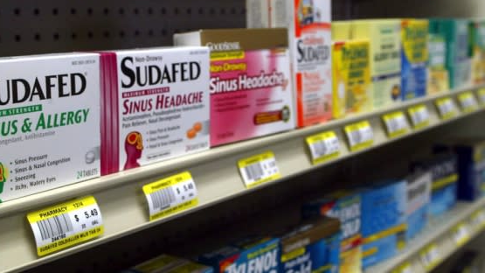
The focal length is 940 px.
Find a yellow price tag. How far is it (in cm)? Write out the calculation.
Position in the image: (65, 225)
Edges: (34, 235), (100, 213)
Size in pixels = √((100 − 34)² + (235 − 213)²) = 70 px
True size ≈ 4.4 cm
Distance = focal length × true size / size in pixels = 940 × 4.4 / 70 = 59.1 cm
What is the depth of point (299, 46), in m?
0.824
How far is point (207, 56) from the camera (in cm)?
70.8
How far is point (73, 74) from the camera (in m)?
0.614
